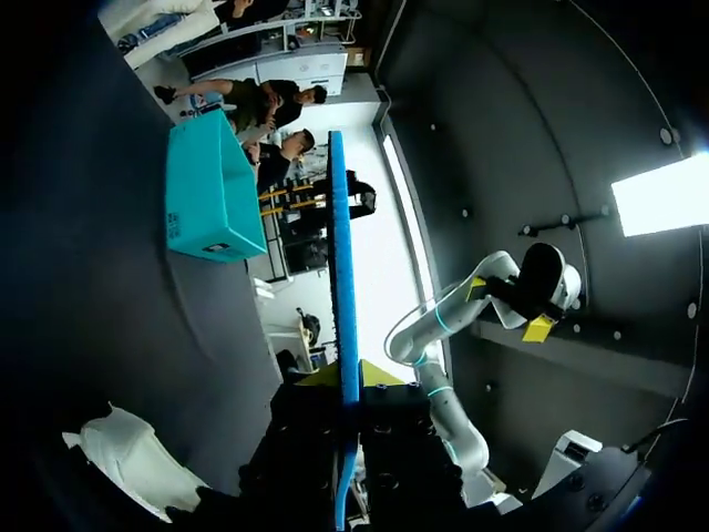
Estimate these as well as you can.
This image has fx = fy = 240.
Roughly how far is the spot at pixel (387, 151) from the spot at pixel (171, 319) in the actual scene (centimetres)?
Approximately 352.4 centimetres.
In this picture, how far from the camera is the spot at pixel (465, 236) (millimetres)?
I'd estimate 3170 millimetres.
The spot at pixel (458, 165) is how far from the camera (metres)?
Approximately 2.833 metres.
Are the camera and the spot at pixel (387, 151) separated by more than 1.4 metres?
Yes
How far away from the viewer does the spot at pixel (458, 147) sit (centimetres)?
Its depth is about 269.0 centimetres.
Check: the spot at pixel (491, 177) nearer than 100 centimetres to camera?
No
